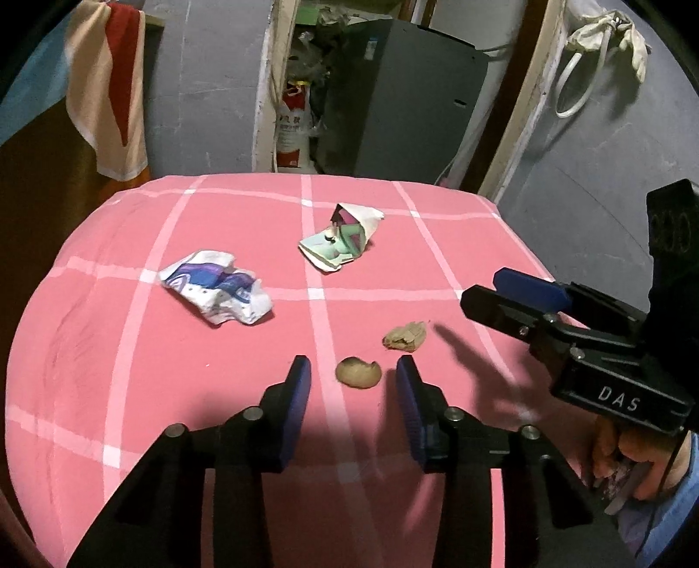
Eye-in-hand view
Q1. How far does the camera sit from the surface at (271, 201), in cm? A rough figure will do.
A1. 21 cm

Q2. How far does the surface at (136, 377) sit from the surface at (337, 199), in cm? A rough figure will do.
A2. 22 cm

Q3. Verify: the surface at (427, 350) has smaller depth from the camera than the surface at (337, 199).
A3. yes

